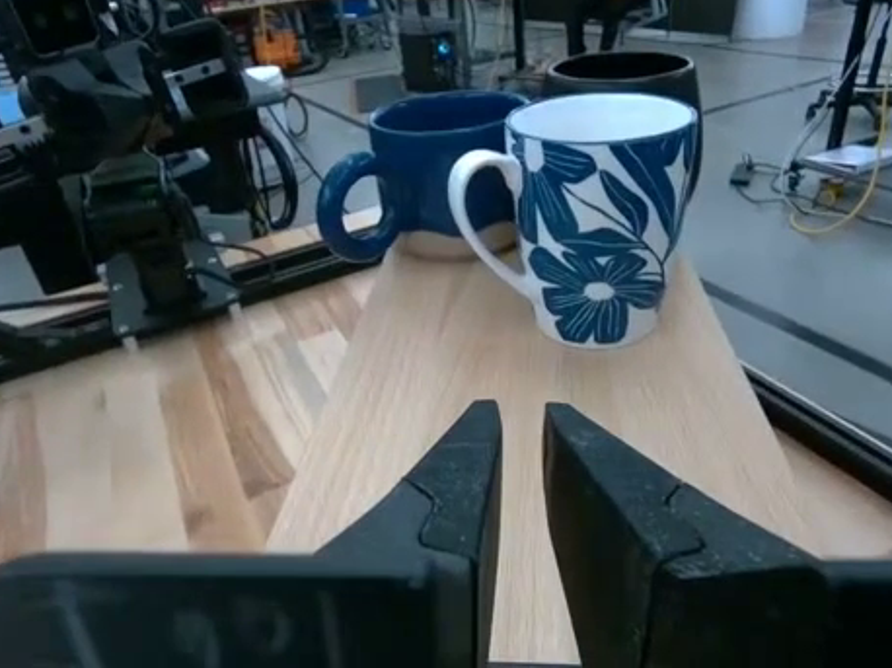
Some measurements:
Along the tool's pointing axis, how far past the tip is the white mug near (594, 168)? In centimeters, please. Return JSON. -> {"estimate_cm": 15.3}
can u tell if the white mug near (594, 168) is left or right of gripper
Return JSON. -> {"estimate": "right"}
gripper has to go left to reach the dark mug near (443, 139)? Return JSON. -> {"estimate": true}
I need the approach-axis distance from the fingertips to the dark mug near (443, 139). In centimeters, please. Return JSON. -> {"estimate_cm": 26.0}
